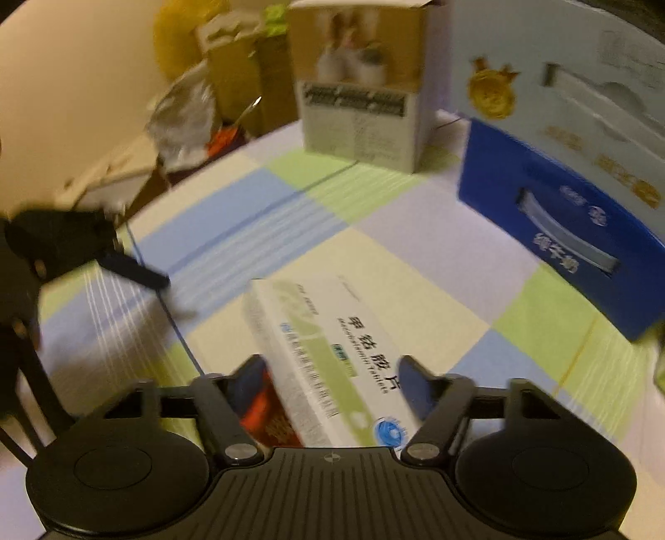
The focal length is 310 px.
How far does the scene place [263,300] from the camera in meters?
0.14

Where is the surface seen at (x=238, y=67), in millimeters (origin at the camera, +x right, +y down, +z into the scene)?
(-293, -695, 778)

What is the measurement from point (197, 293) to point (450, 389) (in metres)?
0.21

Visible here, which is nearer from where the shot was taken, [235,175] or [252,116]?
[235,175]

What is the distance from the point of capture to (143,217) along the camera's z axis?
30.9 cm

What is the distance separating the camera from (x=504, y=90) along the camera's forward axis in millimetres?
168

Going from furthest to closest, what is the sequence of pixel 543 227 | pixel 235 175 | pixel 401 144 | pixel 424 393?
1. pixel 235 175
2. pixel 401 144
3. pixel 543 227
4. pixel 424 393

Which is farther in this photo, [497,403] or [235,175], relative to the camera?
[235,175]

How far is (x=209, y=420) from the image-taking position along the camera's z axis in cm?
6.6

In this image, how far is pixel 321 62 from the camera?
24.2 centimetres

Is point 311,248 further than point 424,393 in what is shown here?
Yes

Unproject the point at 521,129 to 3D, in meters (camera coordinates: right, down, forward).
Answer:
(0.141, -0.116, 0.177)

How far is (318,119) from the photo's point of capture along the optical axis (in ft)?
0.98

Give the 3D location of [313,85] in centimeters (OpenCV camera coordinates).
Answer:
(-1.8, -20.3, 26.8)

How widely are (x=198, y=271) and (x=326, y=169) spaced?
0.17 metres

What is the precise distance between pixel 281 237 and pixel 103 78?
4.523 feet

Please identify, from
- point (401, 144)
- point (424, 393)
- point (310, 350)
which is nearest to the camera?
point (424, 393)

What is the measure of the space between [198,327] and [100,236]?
100 mm

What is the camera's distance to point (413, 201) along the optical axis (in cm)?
28.0

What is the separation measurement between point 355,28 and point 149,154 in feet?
3.70

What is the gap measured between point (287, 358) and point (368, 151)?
0.25 metres

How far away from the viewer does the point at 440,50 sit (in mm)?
222

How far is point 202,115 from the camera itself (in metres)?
0.83
